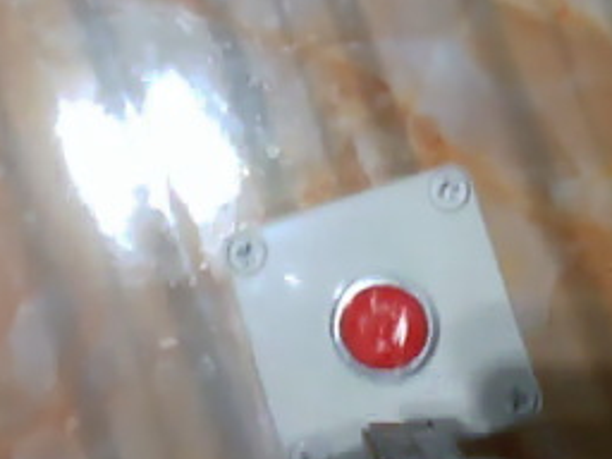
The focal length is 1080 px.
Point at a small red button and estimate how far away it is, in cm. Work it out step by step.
Pixel: (381, 321)
Opposite edges: (345, 347), (424, 307)
Size in the image = √((424 - 345)² + (347 - 307)²) = 89 px
True size ≈ 2.4 cm
Distance from the camera = focal length × true size / size in the image = 1080 × 2.4 / 89 = 29.1 cm
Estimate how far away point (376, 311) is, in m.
0.293
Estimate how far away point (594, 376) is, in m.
0.383
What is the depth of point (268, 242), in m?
0.310
